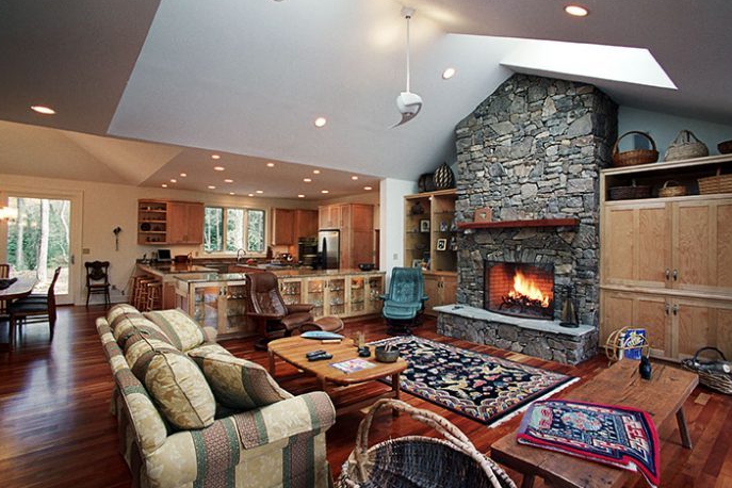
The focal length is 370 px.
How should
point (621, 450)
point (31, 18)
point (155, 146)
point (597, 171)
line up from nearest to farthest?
point (621, 450)
point (31, 18)
point (597, 171)
point (155, 146)

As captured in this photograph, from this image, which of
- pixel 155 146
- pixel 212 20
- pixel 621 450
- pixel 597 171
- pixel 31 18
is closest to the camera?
pixel 621 450

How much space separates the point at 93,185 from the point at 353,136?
6.48m

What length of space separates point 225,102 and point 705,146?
5.44 m

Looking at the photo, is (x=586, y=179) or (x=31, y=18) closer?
(x=31, y=18)

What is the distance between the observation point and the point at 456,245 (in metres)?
6.60

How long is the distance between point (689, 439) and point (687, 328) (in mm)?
2005

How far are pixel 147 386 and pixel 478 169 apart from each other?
5.35 m

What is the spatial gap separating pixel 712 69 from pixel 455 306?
4.00 m

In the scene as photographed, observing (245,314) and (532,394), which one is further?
(245,314)

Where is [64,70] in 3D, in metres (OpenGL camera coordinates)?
(-2.23, 1.28, -2.76)

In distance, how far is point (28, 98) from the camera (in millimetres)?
3276

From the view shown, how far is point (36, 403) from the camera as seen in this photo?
128 inches

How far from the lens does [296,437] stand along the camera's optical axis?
5.94 ft

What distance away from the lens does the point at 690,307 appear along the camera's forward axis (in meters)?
4.12

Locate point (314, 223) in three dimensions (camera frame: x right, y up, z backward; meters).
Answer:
(-1.55, 0.63, -11.25)

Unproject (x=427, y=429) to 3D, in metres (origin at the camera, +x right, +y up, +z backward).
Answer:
(0.47, -1.41, -2.82)

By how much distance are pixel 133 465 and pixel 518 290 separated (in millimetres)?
4956

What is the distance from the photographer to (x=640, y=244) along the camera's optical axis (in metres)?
4.48

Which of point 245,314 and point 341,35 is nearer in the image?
point 341,35

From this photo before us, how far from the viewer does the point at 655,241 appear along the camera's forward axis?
4.37 metres

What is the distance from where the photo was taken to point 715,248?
3968mm

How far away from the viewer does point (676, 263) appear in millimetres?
4221
